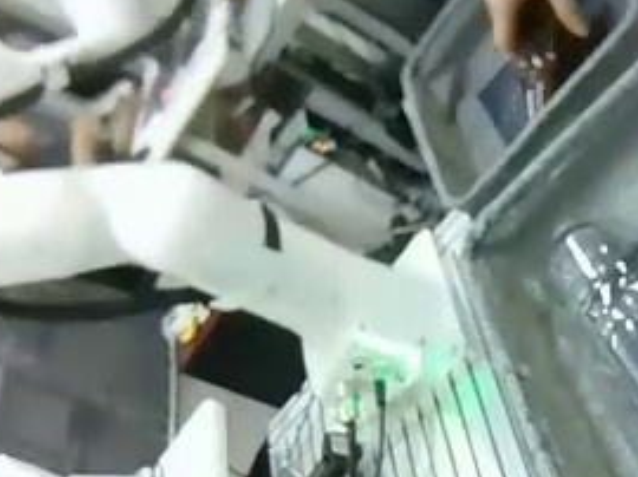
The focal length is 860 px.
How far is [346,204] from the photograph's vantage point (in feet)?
9.506

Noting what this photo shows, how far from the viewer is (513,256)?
1.917 ft

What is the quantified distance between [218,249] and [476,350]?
0.987 ft

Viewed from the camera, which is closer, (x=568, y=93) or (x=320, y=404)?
(x=568, y=93)

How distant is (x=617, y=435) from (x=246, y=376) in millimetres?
2113

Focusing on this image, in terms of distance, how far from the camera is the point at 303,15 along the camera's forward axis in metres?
2.621

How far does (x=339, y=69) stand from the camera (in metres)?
2.731

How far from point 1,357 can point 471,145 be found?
3768 millimetres

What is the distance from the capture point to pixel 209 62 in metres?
2.855

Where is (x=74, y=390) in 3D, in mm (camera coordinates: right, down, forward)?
(-1267, 749, 4265)

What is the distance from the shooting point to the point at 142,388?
4.527 meters

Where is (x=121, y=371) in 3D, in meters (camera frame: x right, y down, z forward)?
(-1.065, 0.689, 4.501)

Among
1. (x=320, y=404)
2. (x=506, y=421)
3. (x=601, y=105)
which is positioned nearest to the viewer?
(x=601, y=105)

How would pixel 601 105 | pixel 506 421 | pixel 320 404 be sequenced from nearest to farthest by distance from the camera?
pixel 601 105
pixel 506 421
pixel 320 404

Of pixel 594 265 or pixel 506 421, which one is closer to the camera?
pixel 594 265

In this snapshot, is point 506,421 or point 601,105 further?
point 506,421

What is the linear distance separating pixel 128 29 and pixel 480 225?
2.030ft

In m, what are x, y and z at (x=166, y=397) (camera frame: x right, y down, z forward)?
(-0.835, 0.841, 4.565)

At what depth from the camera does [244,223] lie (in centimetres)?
93.5

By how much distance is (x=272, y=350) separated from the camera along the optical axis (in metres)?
2.458

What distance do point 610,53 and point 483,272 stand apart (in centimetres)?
18.4

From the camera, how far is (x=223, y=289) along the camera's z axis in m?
0.943

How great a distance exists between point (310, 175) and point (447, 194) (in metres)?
2.188
